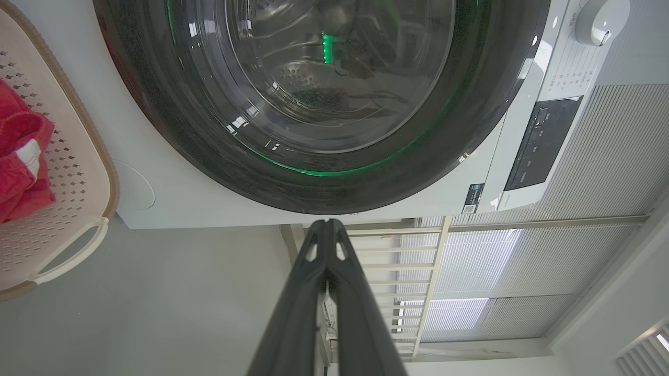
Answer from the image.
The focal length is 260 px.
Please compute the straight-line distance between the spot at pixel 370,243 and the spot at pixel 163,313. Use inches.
50.9in
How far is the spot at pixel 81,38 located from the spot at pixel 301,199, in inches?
14.7in
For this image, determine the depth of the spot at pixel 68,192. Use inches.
14.1in
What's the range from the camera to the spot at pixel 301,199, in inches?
15.6in
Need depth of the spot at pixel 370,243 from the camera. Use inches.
68.8in
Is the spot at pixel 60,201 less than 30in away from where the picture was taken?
yep
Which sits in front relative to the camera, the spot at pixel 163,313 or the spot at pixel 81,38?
the spot at pixel 81,38
